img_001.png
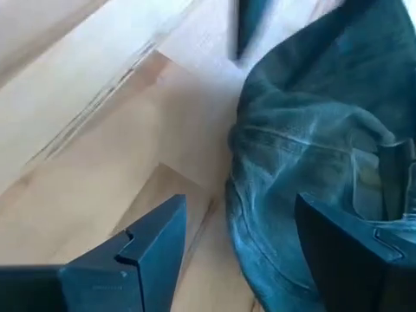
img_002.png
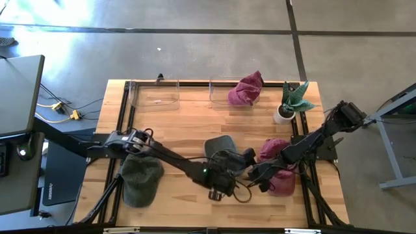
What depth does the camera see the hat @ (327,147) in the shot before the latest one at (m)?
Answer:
0.159 m, roughly.
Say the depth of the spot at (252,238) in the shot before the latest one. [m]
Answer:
I'd estimate 0.131 m.
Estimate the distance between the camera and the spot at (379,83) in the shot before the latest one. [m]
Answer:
It's 0.157 m away.
